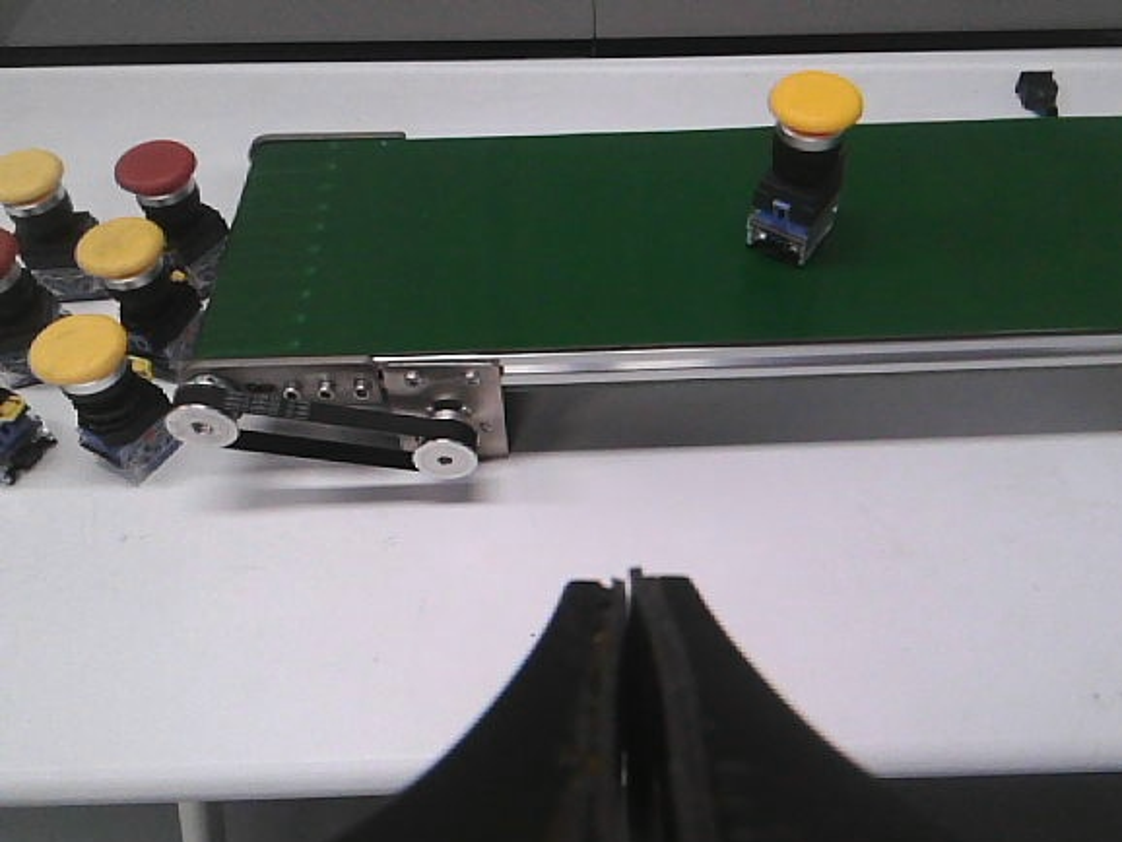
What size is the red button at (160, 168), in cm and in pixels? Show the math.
Actual size: about 3.8 cm
Endpoints: (115, 168), (195, 168)
Apparent size = 195 - 115 = 80 px
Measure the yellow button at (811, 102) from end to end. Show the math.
Actual size: about 3.8 cm
Endpoints: (769, 102), (862, 102)
Apparent size = 862 - 769 = 93 px
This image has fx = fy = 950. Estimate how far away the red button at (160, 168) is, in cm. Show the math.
Depth = focal length * actual size / apparent size = 950 * 3.8 / 80 = 45.1 cm
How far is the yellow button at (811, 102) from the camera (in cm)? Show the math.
Depth = focal length * actual size / apparent size = 950 * 3.8 / 93 = 38.8 cm
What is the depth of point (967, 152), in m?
0.479
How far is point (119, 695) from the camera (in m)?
0.381
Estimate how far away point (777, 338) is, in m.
0.405
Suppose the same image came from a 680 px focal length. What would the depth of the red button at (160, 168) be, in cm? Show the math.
Depth = focal length * actual size / apparent size = 680 * 3.8 / 80 = 32.3 cm
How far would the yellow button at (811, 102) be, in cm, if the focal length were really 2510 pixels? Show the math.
Depth = focal length * actual size / apparent size = 2510 * 3.8 / 93 = 102.6 cm
